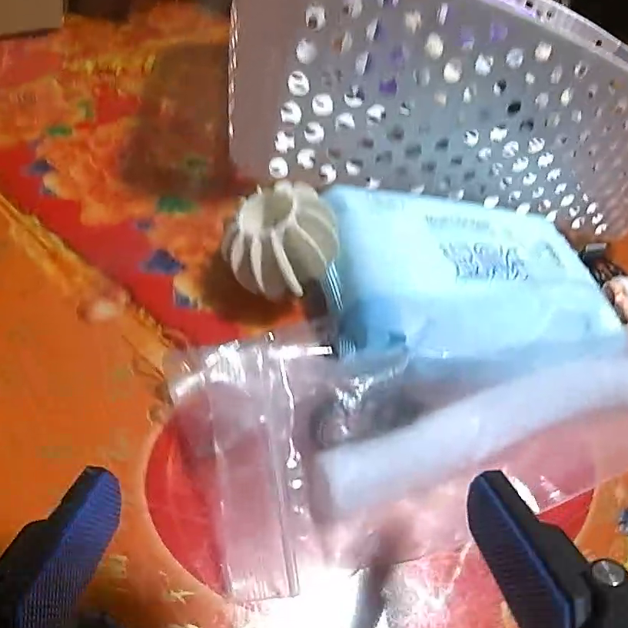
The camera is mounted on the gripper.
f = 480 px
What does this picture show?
A gripper's two dark jaws reach over a colourful flowered surface holding a clear plastic bag with a white cylindrical item, a light blue packet, a pale ribbed round object and a basket full of holes.
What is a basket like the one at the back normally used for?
It is used for storing or carrying things.
Exceeds 0.69 in in width: the ribbed ball at (282, 238)? (yes/no)
Yes
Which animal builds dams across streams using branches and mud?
The beaver builds dams across streams.
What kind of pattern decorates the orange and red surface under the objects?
A floral pattern
